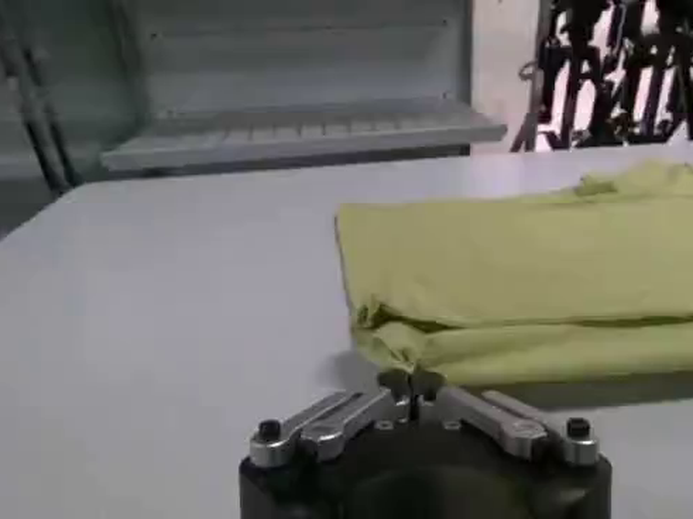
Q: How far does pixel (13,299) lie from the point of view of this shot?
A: About 14.7 in
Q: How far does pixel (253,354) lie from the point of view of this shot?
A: About 11.4 in
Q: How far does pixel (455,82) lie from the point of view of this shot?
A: About 54.0 in
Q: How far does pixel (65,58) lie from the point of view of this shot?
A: About 38.1 in
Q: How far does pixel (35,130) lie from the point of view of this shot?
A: About 35.6 in
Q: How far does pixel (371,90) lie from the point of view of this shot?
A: About 53.8 in
